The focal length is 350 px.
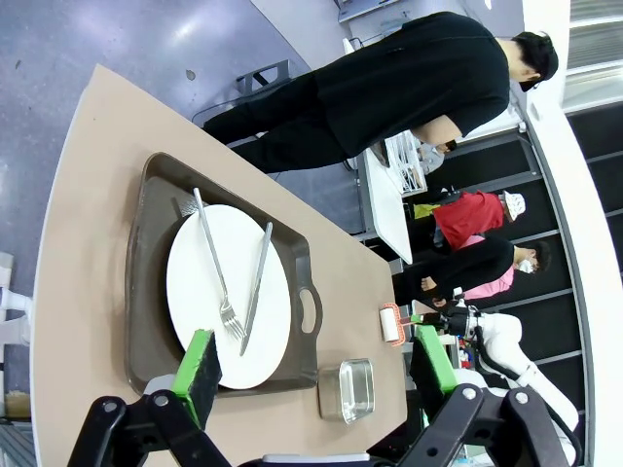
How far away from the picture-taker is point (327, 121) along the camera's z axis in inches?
40.49

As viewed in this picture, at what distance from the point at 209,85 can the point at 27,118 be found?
1.209m

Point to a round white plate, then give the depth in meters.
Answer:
(196, 281), 0.427 meters

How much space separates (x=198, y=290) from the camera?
426mm

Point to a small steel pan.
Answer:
(355, 390)

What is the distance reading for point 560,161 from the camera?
122.39 inches

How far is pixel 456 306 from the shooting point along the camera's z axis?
1.014 meters

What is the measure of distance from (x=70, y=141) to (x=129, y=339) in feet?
0.730

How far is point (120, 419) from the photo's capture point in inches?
3.24

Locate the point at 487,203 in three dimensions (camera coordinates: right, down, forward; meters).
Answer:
(1.382, -0.277, 2.537)

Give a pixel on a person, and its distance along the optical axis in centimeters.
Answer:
(390,87), 94.3 centimeters

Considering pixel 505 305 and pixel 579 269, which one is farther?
pixel 505 305

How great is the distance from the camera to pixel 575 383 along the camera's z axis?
265.9 cm

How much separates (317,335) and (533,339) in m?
3.395

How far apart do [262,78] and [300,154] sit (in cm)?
144.3

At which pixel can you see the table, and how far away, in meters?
(79, 242), 0.305 meters

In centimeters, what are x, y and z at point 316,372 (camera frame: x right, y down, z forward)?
(1.0, 24.4, 61.7)

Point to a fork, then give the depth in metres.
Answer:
[228, 313], 0.459 metres

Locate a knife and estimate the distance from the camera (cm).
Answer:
[257, 287], 52.1 cm

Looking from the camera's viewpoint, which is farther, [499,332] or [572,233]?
[572,233]

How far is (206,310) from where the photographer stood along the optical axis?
1.412ft

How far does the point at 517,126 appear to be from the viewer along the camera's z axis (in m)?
3.556

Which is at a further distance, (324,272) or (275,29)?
(275,29)
